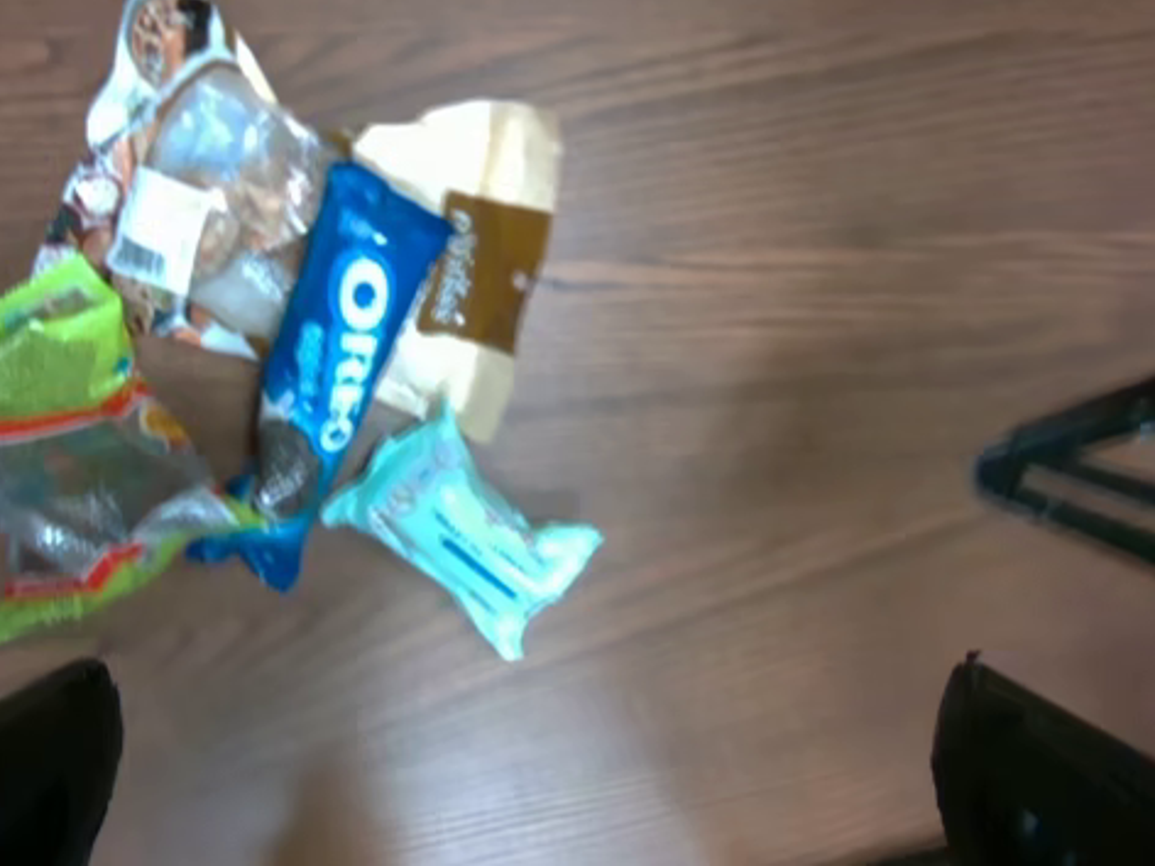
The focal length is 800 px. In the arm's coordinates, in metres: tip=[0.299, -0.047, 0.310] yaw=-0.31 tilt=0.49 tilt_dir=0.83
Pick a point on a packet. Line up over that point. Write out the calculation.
Packet: pixel (419, 502)
Where the gripper would land: (384, 488)
Gap right in the image: about 0.016 m
Gap up in the image: about -0.007 m
Image right, in the arm's axes = (cos(yaw), sin(yaw)) = (cos(-0.31), sin(-0.31)) = (0.952, -0.305)
Image up, in the arm's axes = (-sin(yaw), cos(yaw)) = (0.305, 0.952)
Move = gap right * image right + gap up * image up = 0.016 * (0.952, -0.305) + (-0.007) * (0.305, 0.952) = (0.013, -0.012) m
New position = tip + move = (0.299, -0.047) + (0.013, -0.012) = (0.312, -0.059) m
Distance to move = sqrt(0.013^2 + (-0.012)^2) = 0.018 m
Lined up before moving (within 0.02 m)? 0.018 < 0.02, so yes
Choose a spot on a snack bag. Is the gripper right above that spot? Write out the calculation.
Snack bag: pixel (15, 424)
Where the gripper would land: (384, 488)
Gap right in the image: about -0.149 m
Gap up in the image: about 0.029 m
Image right, in the arm's axes = (cos(yaw), sin(yaw)) = (cos(-0.31), sin(-0.31)) = (0.952, -0.305)
Image up, in the arm's axes = (-sin(yaw), cos(yaw)) = (0.305, 0.952)
Move = gap right * image right + gap up * image up = -0.149 * (0.952, -0.305) + 0.029 * (0.305, 0.952) = (-0.133, 0.073) m
New position = tip + move = (0.299, -0.047) + (-0.133, 0.073) = (0.166, 0.026) m
Distance to move = sqrt((-0.133)^2 + 0.073^2) = 0.152 m
Lined up (within 0.02 m)? 0.152 >= 0.02, so no
